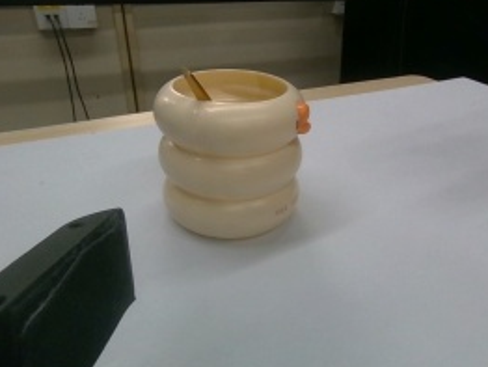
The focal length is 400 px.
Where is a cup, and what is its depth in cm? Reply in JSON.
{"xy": [230, 155], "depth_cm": 24.9}
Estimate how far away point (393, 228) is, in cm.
30.9
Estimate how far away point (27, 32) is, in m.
1.200
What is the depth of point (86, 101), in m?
1.381
